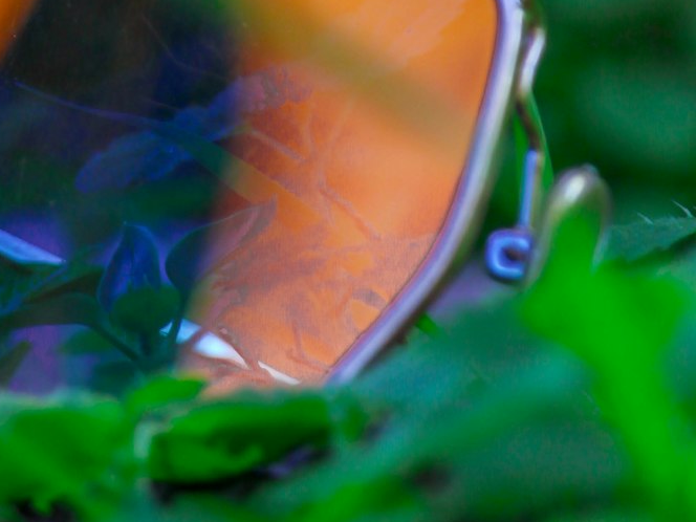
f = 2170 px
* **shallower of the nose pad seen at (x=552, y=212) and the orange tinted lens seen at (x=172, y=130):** the nose pad
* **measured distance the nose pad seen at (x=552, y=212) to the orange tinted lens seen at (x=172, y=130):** 4.2 cm
